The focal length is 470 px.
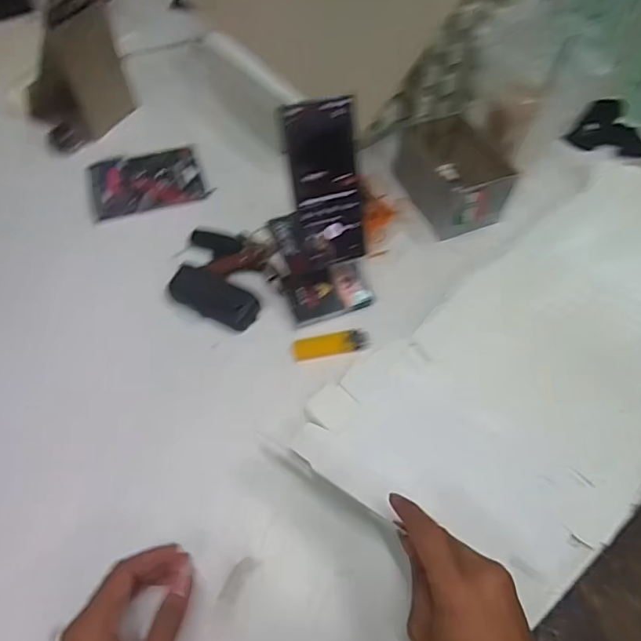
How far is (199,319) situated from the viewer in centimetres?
52.8

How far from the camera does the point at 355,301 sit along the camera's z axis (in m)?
0.536

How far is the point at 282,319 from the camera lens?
53.6 cm

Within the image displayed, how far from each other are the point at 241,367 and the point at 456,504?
0.825ft

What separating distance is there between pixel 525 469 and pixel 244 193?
1.590 ft

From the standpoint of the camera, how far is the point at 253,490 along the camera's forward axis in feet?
1.414

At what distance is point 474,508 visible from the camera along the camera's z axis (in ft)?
1.388

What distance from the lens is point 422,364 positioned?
503 mm

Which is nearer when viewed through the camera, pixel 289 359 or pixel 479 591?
pixel 479 591

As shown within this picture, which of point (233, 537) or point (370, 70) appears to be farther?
point (370, 70)

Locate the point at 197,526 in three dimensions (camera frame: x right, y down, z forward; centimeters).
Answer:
(-11.0, 18.4, 41.8)

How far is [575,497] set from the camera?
43.5cm

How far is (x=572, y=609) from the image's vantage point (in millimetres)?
929

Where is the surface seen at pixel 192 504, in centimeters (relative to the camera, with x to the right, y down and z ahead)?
(-11.7, 16.8, 42.8)

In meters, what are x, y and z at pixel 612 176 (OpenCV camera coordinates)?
(0.429, -0.212, 0.692)

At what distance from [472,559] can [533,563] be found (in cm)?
11.6

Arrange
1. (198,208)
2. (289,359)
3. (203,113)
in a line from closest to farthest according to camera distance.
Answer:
(289,359), (198,208), (203,113)

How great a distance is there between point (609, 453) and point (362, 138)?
518 millimetres

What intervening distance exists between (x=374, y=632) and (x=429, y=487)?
12.6 centimetres

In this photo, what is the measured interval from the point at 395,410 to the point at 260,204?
13.58 inches

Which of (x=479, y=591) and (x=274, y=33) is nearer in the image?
(x=479, y=591)

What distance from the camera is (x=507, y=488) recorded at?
17.03 inches

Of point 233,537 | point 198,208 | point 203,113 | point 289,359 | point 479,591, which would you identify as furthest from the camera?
point 203,113
